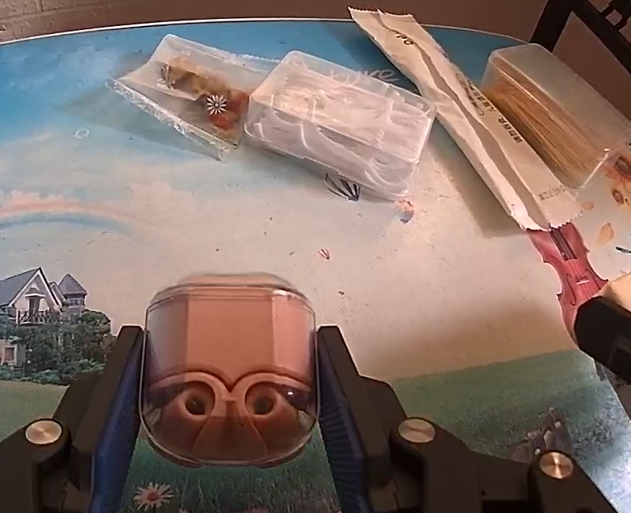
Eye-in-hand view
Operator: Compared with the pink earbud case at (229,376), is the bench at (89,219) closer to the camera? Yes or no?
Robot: No
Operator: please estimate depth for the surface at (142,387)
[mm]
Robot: Approx. 103 mm
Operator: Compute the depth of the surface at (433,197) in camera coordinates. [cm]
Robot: Approx. 22 cm
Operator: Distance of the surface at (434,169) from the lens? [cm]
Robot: Approx. 23 cm
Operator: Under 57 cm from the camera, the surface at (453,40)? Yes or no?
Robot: Yes
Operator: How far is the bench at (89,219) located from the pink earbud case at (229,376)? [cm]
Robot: Approx. 11 cm
